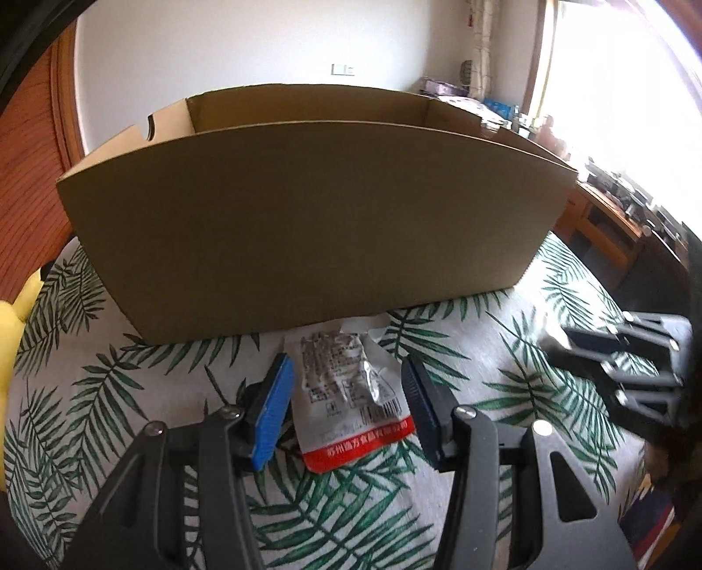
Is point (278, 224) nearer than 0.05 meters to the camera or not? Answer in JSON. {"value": false}
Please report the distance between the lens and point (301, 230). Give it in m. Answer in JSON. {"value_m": 0.110}
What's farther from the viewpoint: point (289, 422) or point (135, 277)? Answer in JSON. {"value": "point (289, 422)"}
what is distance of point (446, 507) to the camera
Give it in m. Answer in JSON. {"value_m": 0.097}
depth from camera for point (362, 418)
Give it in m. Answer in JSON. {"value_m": 0.121}
